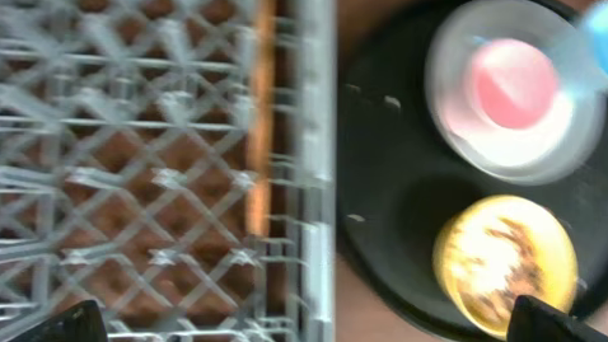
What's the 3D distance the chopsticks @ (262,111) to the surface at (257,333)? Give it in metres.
That's roughly 0.19 metres.

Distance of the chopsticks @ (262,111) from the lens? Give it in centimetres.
36 centimetres from the camera.

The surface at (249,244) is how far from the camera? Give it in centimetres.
I'd say 36 centimetres.

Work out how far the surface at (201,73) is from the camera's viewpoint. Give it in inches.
It's roughly 15 inches from the lens.

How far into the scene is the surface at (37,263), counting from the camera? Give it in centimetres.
The depth is 33 centimetres.

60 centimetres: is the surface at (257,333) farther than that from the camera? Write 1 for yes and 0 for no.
0

